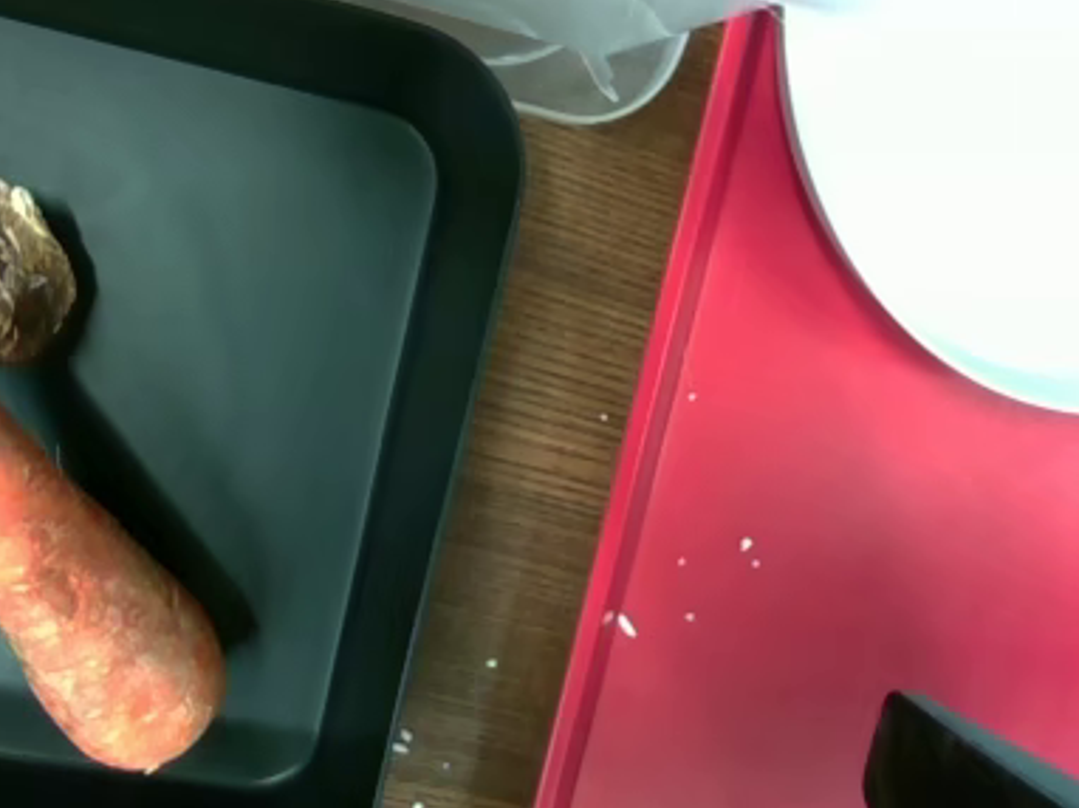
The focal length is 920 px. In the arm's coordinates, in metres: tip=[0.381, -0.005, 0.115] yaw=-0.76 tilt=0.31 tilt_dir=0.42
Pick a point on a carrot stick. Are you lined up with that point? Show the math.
Carrot stick: pixel (105, 628)
Where the gripper would land: (360, 468)
Error right in the picture ≈ -0.052 m
Error up in the picture ≈ -0.022 m
Picture right, in the arm's axes = (cos(yaw), sin(yaw)) = (cos(-0.76), sin(-0.76)) = (0.725, -0.689)
Picture up, in the arm's axes = (-sin(yaw), cos(yaw)) = (0.689, 0.725)
Move = error right * picture right + error up * picture up = -0.052 * (0.725, -0.689) + (-0.022) * (0.689, 0.725) = (-0.053, 0.020) m
Target = tip + move = (0.381, -0.005) + (-0.053, 0.020) = (0.328, 0.015) m
Distance to move = sqrt((-0.053)^2 + 0.020^2) = 0.057 m
Lined up (within 0.02 m)? 0.057 >= 0.02, so no
